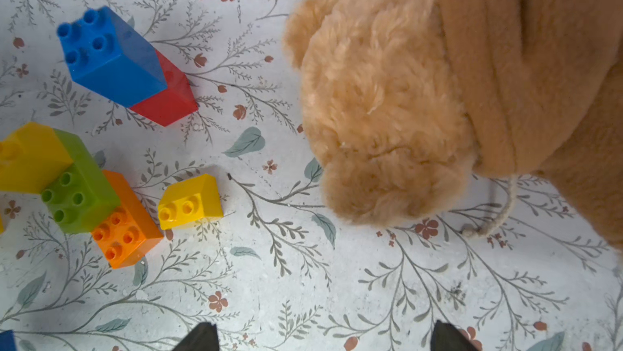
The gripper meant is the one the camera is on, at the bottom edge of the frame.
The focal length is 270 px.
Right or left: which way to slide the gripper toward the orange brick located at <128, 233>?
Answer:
Left
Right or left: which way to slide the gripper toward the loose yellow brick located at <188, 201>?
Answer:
Left
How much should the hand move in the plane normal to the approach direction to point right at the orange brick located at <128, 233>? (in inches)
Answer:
Left 5.6 in / down 1.1 in
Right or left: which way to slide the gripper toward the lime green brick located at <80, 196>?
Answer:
Left
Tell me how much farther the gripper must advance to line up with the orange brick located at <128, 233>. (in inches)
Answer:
About 3.8 in
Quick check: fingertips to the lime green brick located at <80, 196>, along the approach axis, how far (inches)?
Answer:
About 3.8 in
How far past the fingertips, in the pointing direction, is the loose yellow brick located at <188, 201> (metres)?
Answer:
About 0.094 m
